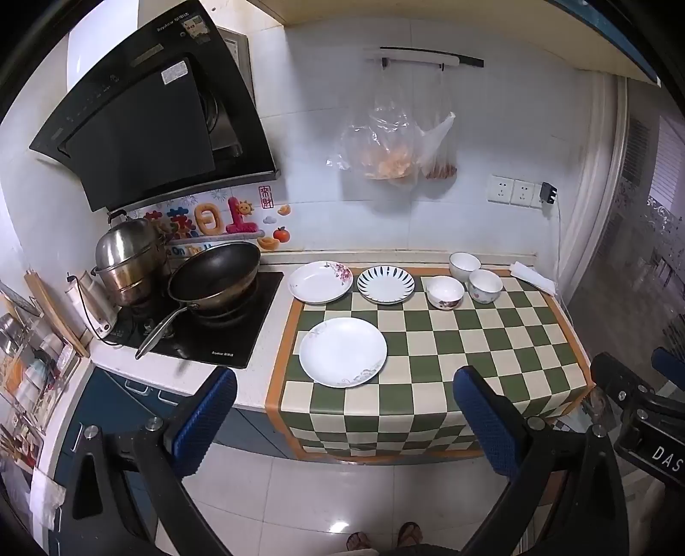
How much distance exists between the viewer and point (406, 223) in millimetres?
833

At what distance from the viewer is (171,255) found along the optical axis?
0.980 metres

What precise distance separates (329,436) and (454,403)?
31.3cm

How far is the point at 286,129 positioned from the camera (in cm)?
64.5

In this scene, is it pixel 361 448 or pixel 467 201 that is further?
pixel 467 201

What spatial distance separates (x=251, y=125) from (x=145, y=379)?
76.1 cm

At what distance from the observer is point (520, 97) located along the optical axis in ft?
1.587

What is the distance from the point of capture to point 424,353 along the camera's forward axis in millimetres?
626

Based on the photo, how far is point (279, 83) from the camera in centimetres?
54.7

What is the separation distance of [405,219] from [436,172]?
0.208 m

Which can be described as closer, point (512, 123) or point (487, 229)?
point (512, 123)

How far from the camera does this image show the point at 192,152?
0.490 m

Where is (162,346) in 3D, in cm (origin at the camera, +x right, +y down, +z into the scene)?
(-57.5, 17.2, 66.5)

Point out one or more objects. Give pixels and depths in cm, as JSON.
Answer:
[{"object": "white plate", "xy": [343, 351], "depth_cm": 64.6}, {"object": "back bowl", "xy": [465, 265], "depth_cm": 80.9}, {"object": "floor", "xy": [334, 492], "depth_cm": 94.3}, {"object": "flower bowl", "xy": [445, 291], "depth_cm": 74.4}, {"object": "black stove", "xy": [240, 338], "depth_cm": 68.8}, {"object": "wok", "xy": [216, 278], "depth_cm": 79.6}]

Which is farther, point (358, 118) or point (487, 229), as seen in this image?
point (487, 229)

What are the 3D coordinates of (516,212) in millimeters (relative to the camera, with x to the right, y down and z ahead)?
(593, -275, 747)

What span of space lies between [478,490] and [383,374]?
3.155ft

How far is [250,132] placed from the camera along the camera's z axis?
548mm
